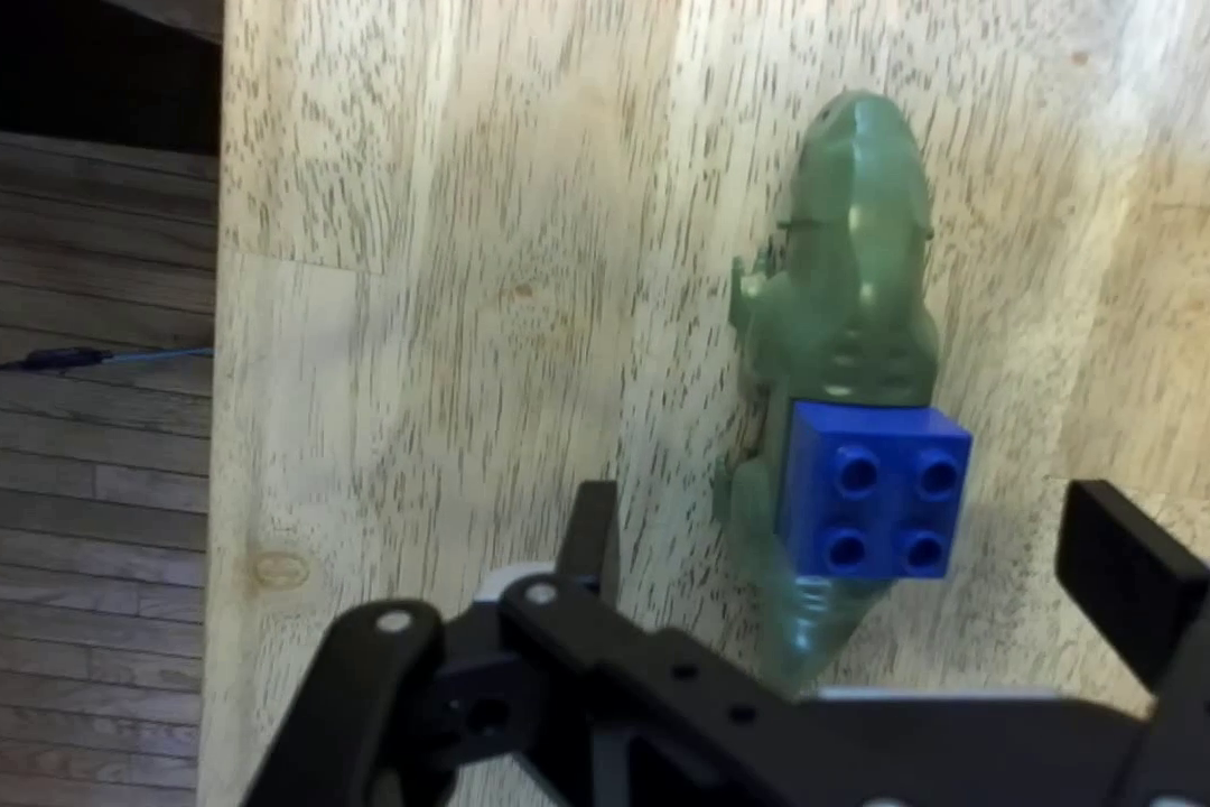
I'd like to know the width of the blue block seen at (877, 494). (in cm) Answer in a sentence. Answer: A gripper closing on the blue block seen at (877, 494) needs an opening of about 3.6 cm.
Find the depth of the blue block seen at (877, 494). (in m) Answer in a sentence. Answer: The blue block seen at (877, 494) lies at roughly 0.165 m from the camera.
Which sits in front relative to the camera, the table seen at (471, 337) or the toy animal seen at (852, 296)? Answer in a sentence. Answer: Comparing how far the table seen at (471, 337) and the toy animal seen at (852, 296) are from the camera, the nearer is the toy animal.
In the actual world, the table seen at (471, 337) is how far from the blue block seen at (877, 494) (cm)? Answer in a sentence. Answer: The segment joining the table seen at (471, 337) and the blue block seen at (877, 494) has a length of 11.7 cm.
